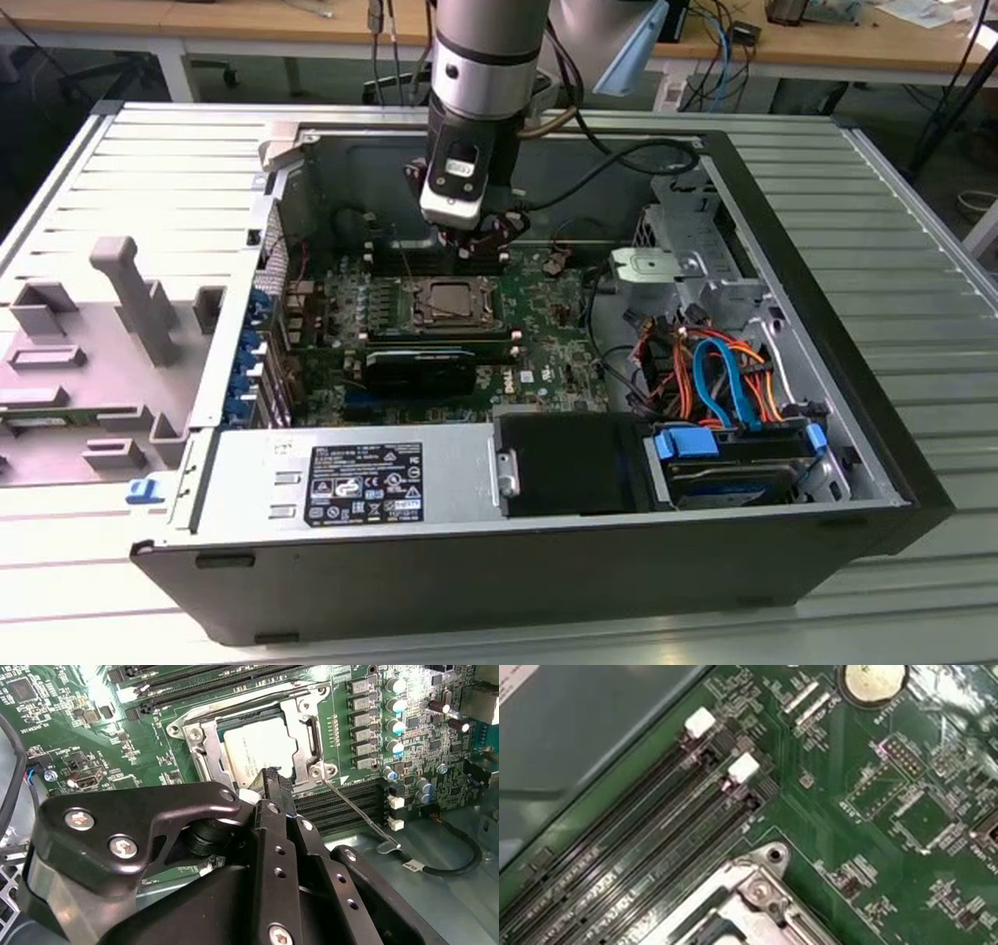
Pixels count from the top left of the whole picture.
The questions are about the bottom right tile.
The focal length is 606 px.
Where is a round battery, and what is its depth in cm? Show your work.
Pixel: (872, 671)
Endpoints: (843, 674), (906, 674)
Apparent size = 906 - 843 = 63 px
Physical size ≈ 2.1 cm
Depth = focal length · physical size / apparent size = 606 · 2.1 / 63 = 20.2 cm
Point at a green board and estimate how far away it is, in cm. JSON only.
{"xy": [940, 813], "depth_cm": 20.5}
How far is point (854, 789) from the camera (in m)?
0.208
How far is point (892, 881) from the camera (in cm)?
20.7
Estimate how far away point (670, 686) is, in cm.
20.2
